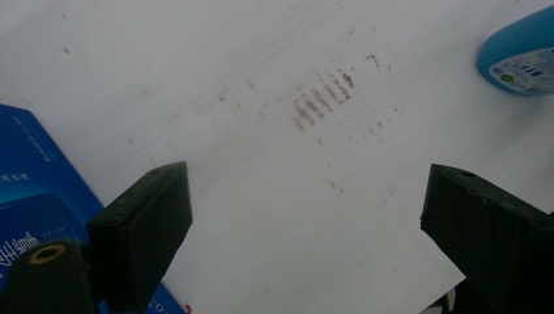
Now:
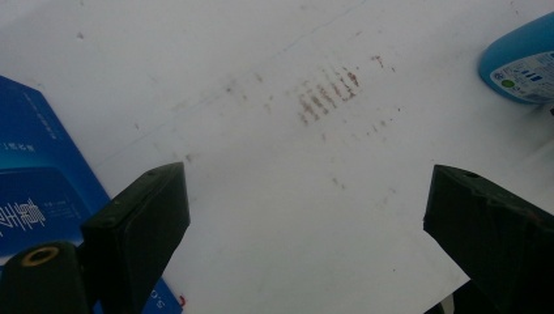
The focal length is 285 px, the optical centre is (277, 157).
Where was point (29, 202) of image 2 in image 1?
[27, 235]
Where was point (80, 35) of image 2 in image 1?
[65, 50]
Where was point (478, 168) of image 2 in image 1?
[477, 164]
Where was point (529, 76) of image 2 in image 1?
[529, 71]
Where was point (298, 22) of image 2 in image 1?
[289, 24]
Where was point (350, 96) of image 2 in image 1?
[346, 98]
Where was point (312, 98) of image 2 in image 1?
[307, 103]
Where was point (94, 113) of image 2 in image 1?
[87, 129]
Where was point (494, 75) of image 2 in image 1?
[493, 69]
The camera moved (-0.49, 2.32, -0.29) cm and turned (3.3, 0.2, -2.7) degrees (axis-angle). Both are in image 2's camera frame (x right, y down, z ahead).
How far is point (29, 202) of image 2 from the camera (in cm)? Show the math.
Match in image 1: (27, 235)
Lens distortion: small
With the camera's turn undone = (27, 235) rotated by (-3.3, -0.2, 2.7) degrees = (17, 241)
Disparity in y = 241 − 202 = 39 px
Pixels from centre = 241 − 157 = 84 px
Depth = (focal length × move down − pixels from centre × move ahead) / disparity = (285 × 2.32 − 84 × (-0.29)) / 39 = (661.2 − (-24.36)) / 39 = 685.56 / 39 = 17.6 cm
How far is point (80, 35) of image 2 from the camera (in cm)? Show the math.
Match in image 1: (65, 50)
Lens distortion: small
With the camera's turn undone = (65, 50) rotated by (-3.3, -0.2, 2.7) degrees = (73, 58)
Disparity in y = 58 − 35 = 23 px
Pixels from centre = 58 − 157 = -99 px
Depth = (focal length × move down − pixels from centre × move ahead) / disparity = (285 × 2.32 − (-99) × (-0.29)) / 23 = (661.2 − 28.71) / 23 = 632.49 / 23 = 27.5 cm
